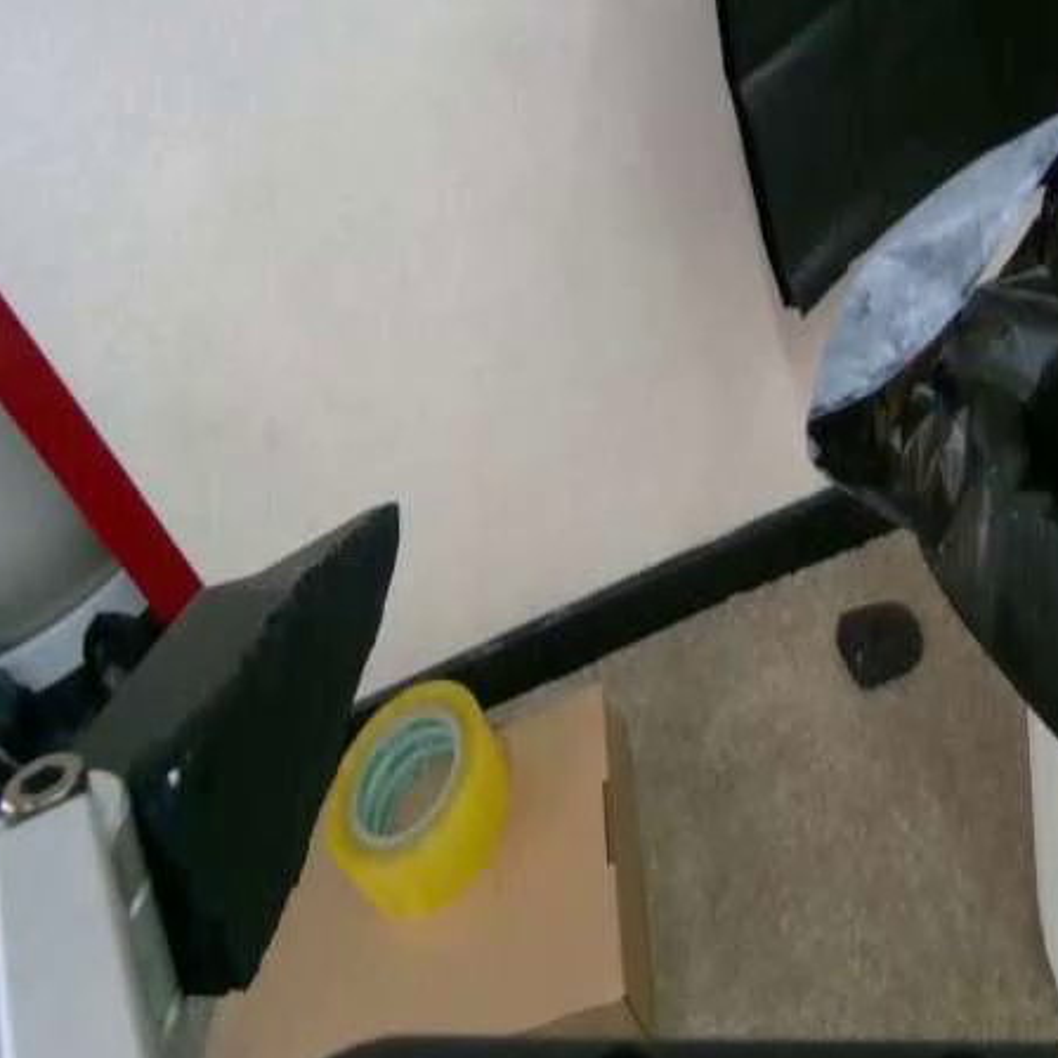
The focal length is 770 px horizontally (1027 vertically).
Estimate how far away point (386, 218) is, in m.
0.48
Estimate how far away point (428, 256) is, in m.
0.50
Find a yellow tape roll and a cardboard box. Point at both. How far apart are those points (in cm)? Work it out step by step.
Yellow tape roll: at (412, 837), depth ≈ 49.4 cm
Cardboard box: at (541, 952), depth ≈ 46.7 cm
Difference in the image plane ≈ 9.8 cm
Depth difference = 49.4 − 46.7 = 2.7 cm
Straight-line distance = √(difference in the image plane² + depth difference²) = √(9.8² + 2.7²) = 10.2 cm
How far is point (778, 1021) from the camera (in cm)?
45.6
